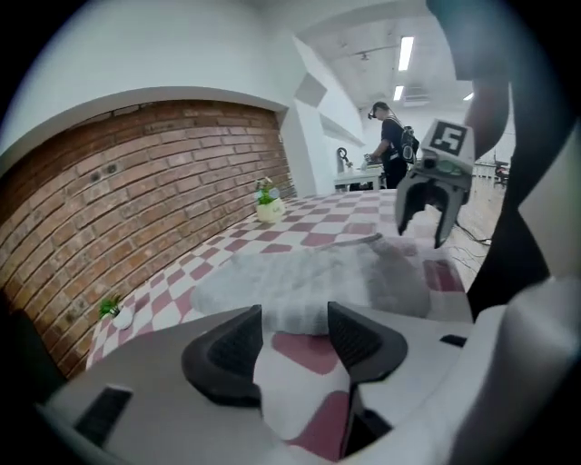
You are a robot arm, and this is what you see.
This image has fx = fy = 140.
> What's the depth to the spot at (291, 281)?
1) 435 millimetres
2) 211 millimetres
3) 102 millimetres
2) 211 millimetres
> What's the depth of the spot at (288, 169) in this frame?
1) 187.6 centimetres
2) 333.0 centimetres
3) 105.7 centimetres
3) 105.7 centimetres
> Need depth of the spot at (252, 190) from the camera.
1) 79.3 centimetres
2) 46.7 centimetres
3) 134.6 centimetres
1) 79.3 centimetres
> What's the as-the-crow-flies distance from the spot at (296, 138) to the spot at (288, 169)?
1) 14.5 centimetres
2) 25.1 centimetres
2) 25.1 centimetres
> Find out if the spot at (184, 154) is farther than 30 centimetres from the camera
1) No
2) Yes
2) Yes
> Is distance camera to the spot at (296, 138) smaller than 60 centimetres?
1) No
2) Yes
1) No
